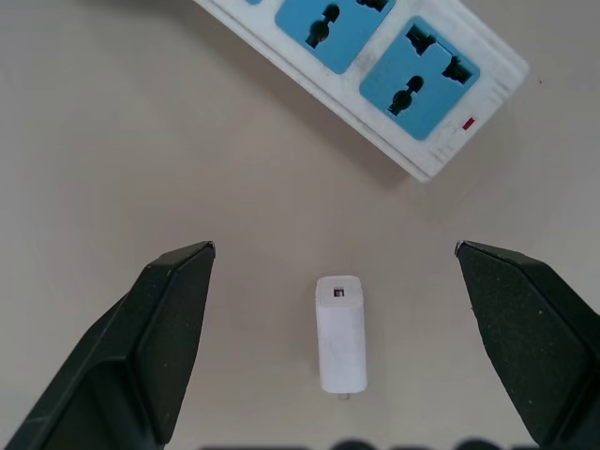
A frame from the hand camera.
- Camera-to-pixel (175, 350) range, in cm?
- 7.4 cm
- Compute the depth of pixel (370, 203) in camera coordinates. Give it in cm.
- 18.0 cm
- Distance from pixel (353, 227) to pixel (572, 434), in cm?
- 12.8 cm
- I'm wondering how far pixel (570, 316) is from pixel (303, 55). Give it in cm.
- 11.6 cm
